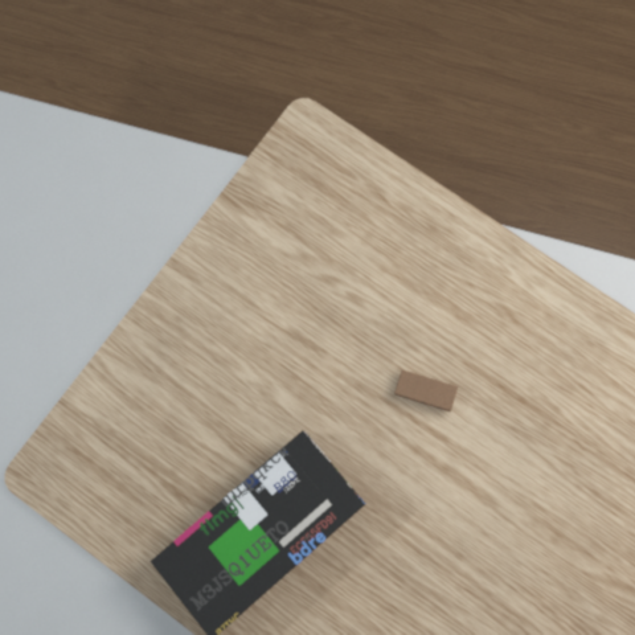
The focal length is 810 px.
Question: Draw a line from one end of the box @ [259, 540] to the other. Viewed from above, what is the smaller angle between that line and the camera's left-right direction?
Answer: approximately 40 deg

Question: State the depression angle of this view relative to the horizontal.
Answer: approximately 78 deg

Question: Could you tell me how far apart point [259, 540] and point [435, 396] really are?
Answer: approximately 18.8 cm

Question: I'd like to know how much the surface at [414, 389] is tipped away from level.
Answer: approximately 0 deg

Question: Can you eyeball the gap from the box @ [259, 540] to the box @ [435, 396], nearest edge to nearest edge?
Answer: approximately 7.9 cm

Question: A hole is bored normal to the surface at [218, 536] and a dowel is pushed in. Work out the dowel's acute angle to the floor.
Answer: approximately 90 deg

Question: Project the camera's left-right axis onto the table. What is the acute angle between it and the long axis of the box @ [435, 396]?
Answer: approximately 18 deg

